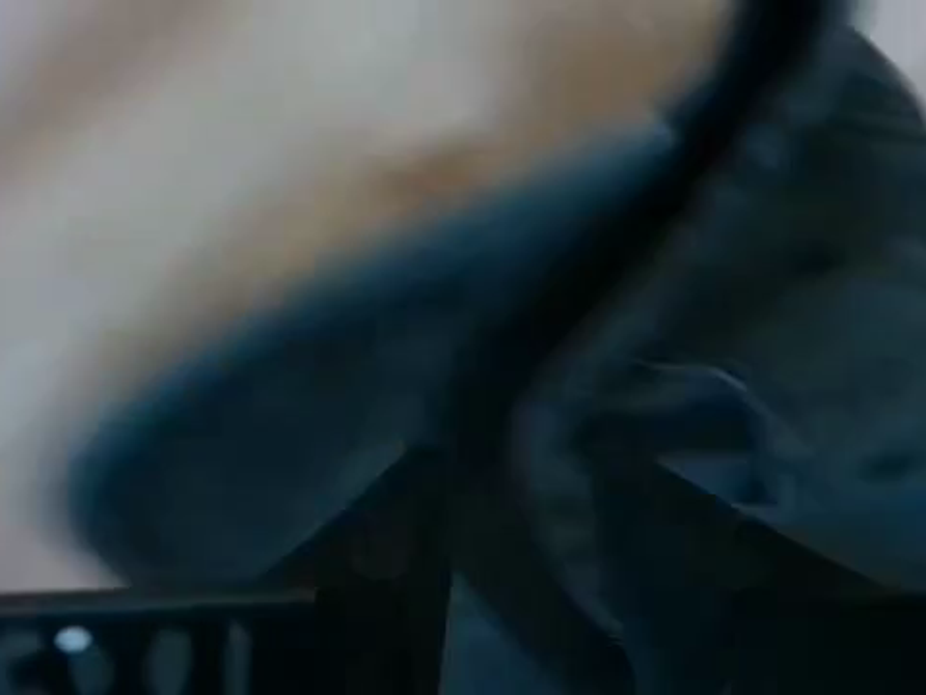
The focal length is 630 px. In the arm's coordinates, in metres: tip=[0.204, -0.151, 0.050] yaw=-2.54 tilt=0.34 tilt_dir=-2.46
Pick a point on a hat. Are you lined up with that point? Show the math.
Hat: at (595, 435)
Where the gripper would land: (456, 378)
Offset right in the picture ~ 0.035 m
Offset up in the picture ~ -0.018 m
Picture right, in the arm's axes = (cos(yaw), sin(yaw)) = (cos(-2.54), sin(-2.54)) = (-0.824, -0.566)
Picture up, in the arm's axes = (-sin(yaw), cos(yaw)) = (0.566, -0.824)
Move = offset right * picture right + offset up * picture up = 0.035 * (-0.824, -0.566) + (-0.018) * (0.566, -0.824) = (-0.039, -0.005) m
Target = tip + move = (0.204, -0.151) + (-0.039, -0.005) = (0.165, -0.156) m
Distance to move = sqrt((-0.039)**2 + (-0.005)**2) = 0.039 m
Lined up (within 0.02 m)? 0.039 >= 0.02, so no
